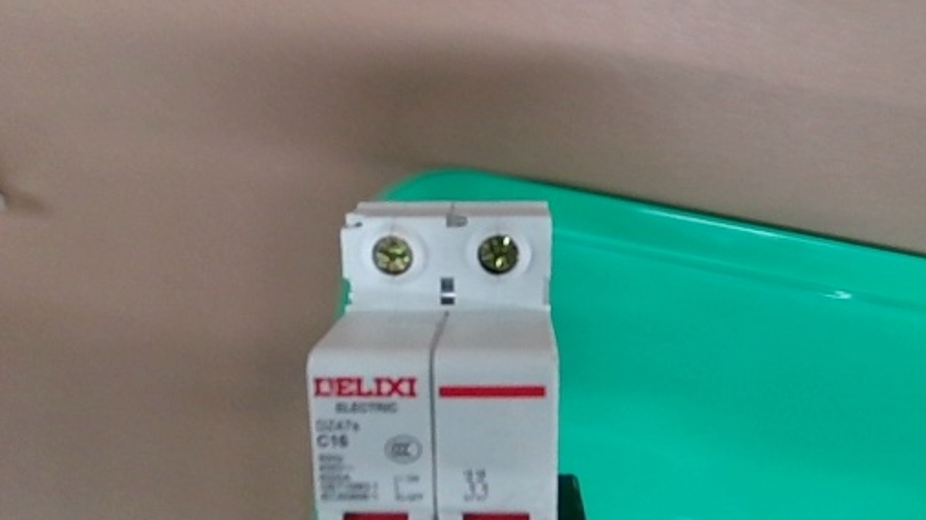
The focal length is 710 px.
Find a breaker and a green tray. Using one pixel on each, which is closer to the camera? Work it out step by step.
Breaker: at (436, 370), depth ≈ 10.0 cm
Green tray: at (829, 418), depth ≈ 26.0 cm
Comparison: 10.0 < 26.0
Answer: breaker
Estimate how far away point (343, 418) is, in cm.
10.1
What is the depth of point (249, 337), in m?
0.270
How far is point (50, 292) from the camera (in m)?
0.270
